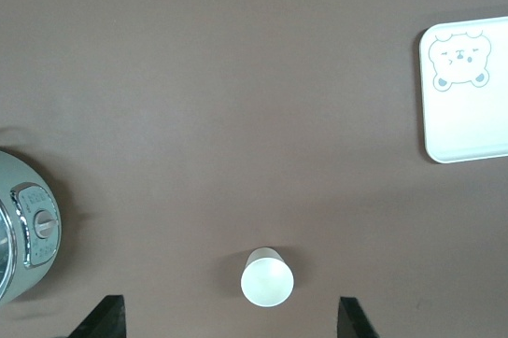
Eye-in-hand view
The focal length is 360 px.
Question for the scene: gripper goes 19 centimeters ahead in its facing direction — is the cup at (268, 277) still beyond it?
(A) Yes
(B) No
A
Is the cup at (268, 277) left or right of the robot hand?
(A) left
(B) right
B
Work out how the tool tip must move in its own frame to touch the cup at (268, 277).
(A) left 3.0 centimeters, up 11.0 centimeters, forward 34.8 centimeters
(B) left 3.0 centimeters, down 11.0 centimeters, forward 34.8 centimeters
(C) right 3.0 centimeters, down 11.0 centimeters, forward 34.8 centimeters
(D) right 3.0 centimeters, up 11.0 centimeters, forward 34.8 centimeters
C
